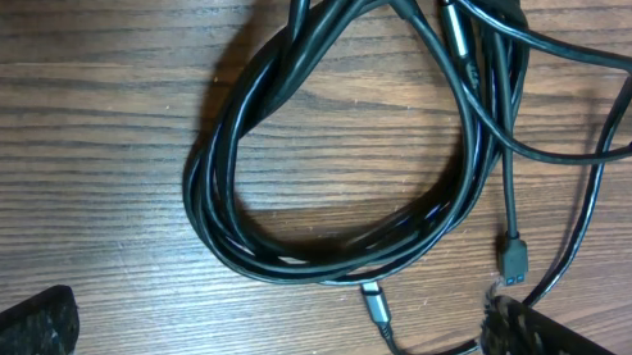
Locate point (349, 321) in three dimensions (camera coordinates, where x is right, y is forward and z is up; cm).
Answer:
(1.8, 23.5, -7.9)

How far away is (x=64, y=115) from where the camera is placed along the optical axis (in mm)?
133

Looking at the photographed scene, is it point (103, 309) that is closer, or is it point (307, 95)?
point (307, 95)

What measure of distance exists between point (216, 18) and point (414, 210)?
0.127 m

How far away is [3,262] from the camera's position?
0.502 ft

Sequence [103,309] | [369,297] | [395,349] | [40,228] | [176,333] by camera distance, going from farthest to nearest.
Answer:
[395,349] > [369,297] > [176,333] > [103,309] > [40,228]

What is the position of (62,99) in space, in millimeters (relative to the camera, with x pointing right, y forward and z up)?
(-84, 131, 26)

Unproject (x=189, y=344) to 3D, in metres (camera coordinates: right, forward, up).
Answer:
(-0.064, 0.207, -0.084)

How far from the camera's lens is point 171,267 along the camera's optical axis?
17.9 centimetres

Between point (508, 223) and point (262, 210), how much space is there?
0.428 feet

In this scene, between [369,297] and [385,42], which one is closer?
[385,42]

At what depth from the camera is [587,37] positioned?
18.4 centimetres

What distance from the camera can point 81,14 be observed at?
120 millimetres

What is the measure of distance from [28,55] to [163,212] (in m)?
0.072

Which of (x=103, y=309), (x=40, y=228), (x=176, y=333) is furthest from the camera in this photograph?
(x=176, y=333)

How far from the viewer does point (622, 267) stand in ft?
0.955

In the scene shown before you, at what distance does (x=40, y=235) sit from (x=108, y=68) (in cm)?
7.2

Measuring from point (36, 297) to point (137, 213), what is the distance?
0.082 metres

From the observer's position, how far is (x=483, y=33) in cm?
15.5

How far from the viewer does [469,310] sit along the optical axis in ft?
0.866

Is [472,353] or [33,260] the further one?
[472,353]

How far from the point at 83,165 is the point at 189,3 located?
69mm

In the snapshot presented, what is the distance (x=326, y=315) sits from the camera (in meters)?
0.226
